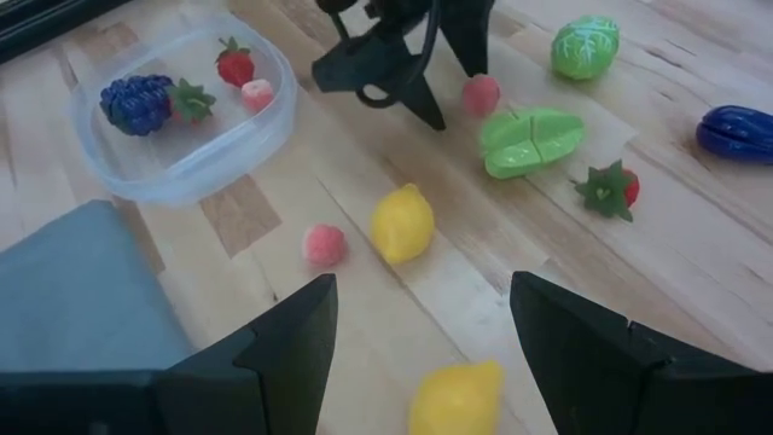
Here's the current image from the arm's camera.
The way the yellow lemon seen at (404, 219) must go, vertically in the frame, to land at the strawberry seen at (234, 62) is up.
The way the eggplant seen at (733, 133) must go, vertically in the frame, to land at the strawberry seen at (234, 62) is up.
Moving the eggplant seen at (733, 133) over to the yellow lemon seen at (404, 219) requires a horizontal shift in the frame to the left.
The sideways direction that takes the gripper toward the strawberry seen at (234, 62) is left.
